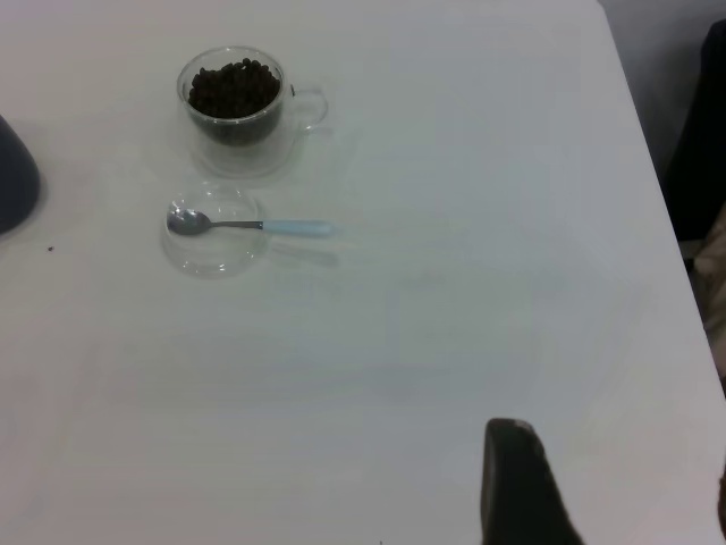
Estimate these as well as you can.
Operator: What's the range from the camera to pixel 281,407?
A: 77.9 centimetres
B: 48.8 centimetres
Robot: B
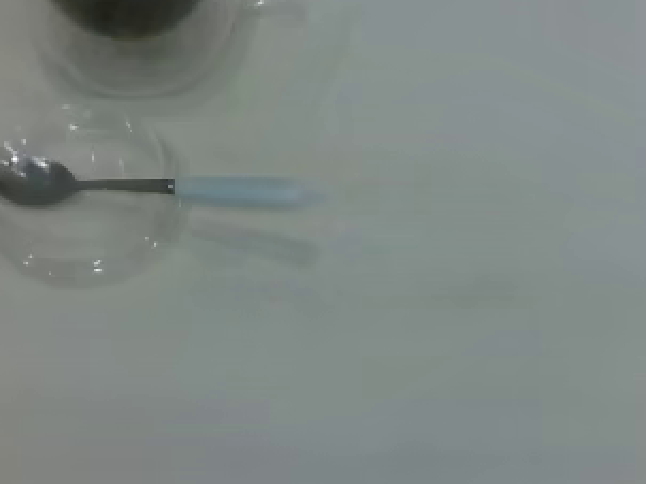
Operator: What's the range from the camera to pixel 122,33?
A: 104.6 centimetres
B: 190.3 centimetres
C: 31.6 centimetres
D: 57.5 centimetres
Robot: D
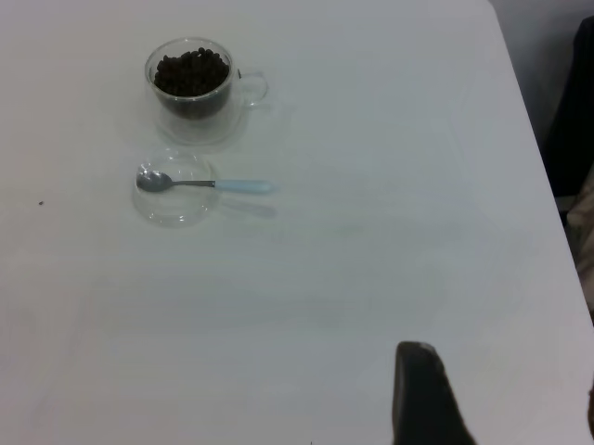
Operator: What's the range from the camera to pixel 278,367?
A: 47.1 centimetres
B: 27.7 centimetres
Robot: A
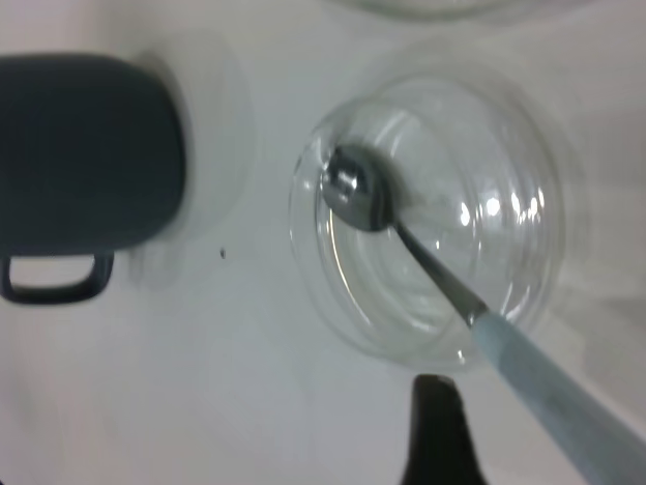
Operator: What's the range from the camera to pixel 54,171?
A: 42.1 centimetres
B: 25.0 centimetres
Robot: B
